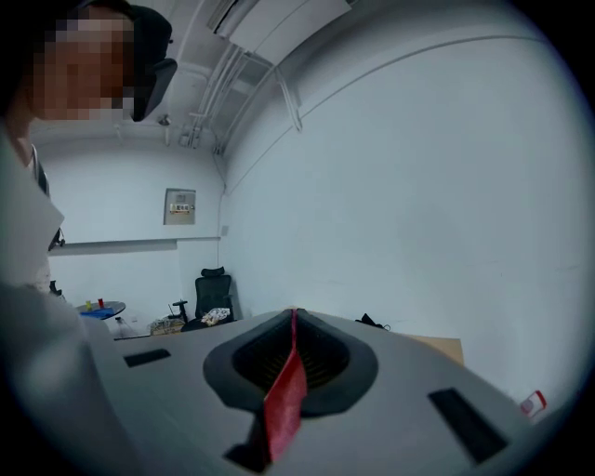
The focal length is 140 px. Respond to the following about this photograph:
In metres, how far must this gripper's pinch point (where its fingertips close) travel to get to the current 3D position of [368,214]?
0.624

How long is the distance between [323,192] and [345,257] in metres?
0.386

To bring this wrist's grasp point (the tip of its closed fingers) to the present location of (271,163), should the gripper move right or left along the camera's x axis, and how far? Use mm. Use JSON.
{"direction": "left", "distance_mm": 219}

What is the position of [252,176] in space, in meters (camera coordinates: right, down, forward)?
(-0.476, -0.705, 1.408)

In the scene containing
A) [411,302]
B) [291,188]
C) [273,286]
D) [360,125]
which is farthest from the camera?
[273,286]

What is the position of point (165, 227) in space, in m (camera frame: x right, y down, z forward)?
(-1.850, -0.199, 1.572)

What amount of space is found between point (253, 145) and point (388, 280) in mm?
1764

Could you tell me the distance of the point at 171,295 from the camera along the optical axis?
153.2cm

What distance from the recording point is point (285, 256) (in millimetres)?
1041

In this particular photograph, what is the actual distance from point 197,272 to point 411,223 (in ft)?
7.926

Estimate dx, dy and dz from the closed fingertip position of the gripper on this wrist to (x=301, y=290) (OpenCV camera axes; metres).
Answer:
(0.043, 0.284, 0.826)

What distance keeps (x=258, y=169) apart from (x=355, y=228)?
113.6cm

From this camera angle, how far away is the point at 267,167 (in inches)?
46.88

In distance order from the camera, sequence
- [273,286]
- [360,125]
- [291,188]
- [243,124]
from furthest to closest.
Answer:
[243,124] → [273,286] → [291,188] → [360,125]

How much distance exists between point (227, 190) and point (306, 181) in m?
1.725

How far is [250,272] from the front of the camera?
4.907 feet

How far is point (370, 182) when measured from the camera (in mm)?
580

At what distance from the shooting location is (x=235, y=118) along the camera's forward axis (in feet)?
4.872

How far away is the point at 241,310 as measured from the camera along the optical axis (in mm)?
1812

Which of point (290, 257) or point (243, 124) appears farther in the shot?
point (243, 124)

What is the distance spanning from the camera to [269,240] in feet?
3.938

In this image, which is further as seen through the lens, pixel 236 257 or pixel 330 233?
pixel 236 257

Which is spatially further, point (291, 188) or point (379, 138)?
point (291, 188)

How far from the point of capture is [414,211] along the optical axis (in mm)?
456

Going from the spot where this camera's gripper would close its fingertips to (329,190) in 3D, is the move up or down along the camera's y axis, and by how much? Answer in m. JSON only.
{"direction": "up", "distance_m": 0.337}

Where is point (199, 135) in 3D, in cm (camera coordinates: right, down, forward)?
(-151.3, -165.7, 163.0)

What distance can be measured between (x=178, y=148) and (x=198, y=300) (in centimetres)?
239.2
